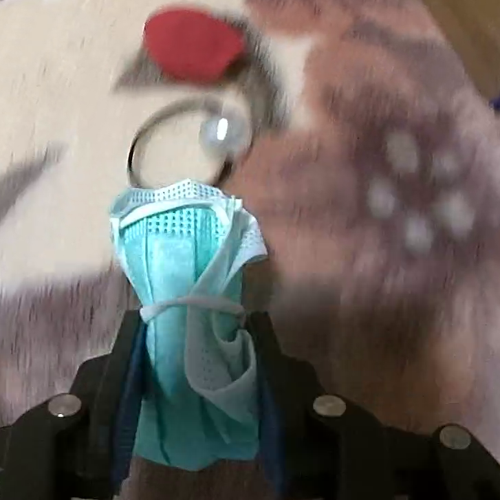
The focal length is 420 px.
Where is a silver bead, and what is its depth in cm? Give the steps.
Pixel: (225, 133)
Endpoints: (204, 148), (248, 124)
Size in the image = √((248 - 204)² + (148 - 124)²) = 50 px
Actual size ≈ 2.2 cm
Depth = focal length · actual size / size in the image = 420 · 2.2 / 50 = 18.5 cm
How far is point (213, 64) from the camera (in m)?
0.192
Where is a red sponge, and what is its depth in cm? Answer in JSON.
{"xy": [191, 46], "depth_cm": 19.1}
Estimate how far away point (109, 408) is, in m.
0.078
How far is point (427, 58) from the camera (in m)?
0.189
